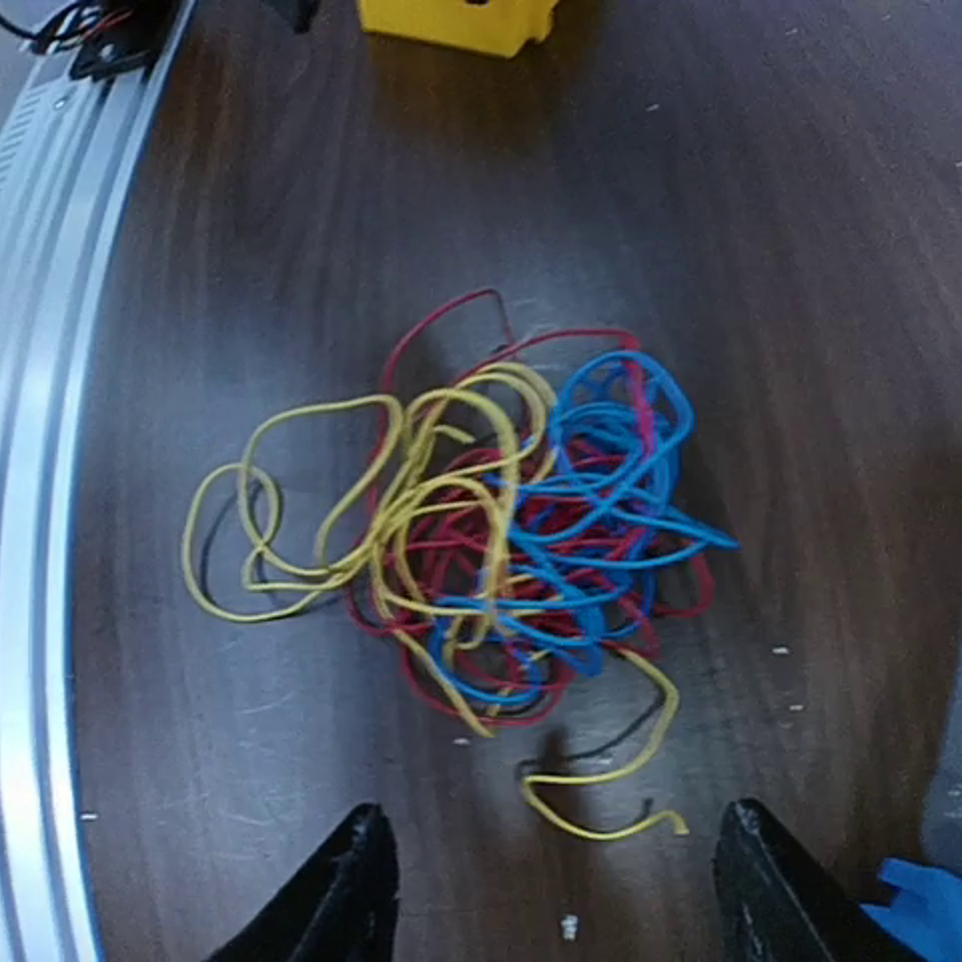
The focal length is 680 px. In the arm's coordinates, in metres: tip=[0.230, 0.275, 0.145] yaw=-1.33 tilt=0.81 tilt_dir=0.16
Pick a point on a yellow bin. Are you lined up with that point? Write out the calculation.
Yellow bin: pixel (494, 29)
Where the gripper would land, going straight down: (528, 788)
Offset right in the image ≈ -0.020 m
Offset up in the image ≈ 0.367 m
Image right, in the arm's axes = (cos(yaw), sin(yaw)) = (cos(-1.33), sin(-1.33)) = (0.238, -0.971)
Image up, in the arm's axes = (-sin(yaw), cos(yaw)) = (0.971, 0.238)
Move = offset right × image right + offset up × image up = -0.020 × (0.238, -0.971) + 0.367 × (0.971, 0.238) = (0.352, 0.107) m
Goal = tip + move = (0.230, 0.275) + (0.352, 0.107) = (0.582, 0.382) m
Length of the move = √(0.352² + 0.107²) = 0.368 m
Lined up (within 0.02 m)? 0.368 ≥ 0.02, so no
